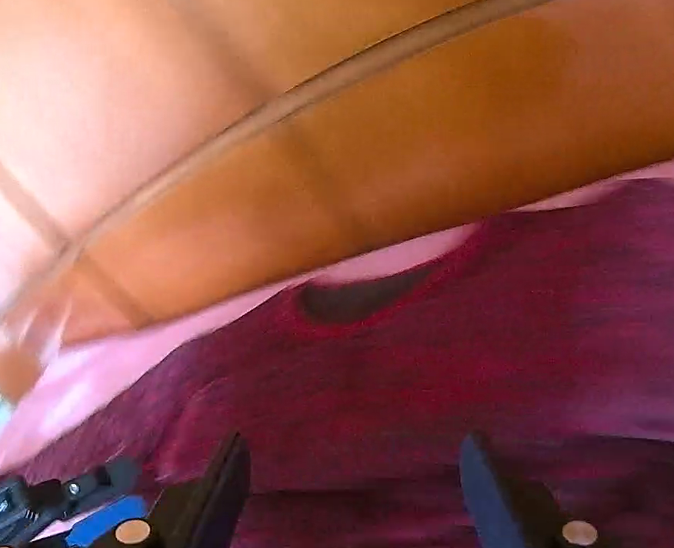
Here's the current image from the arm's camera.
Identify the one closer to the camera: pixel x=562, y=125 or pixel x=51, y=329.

pixel x=562, y=125

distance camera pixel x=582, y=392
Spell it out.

one hundred seventy-five millimetres

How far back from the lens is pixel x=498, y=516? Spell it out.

eighty-four millimetres

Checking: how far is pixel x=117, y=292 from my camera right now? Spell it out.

six hundred six millimetres

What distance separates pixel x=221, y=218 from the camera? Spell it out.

four hundred ninety-nine millimetres

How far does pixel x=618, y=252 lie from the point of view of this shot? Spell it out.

two hundred twenty millimetres

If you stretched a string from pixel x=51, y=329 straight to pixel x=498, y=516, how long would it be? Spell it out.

eight hundred two millimetres

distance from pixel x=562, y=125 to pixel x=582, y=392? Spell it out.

two hundred seventy-eight millimetres

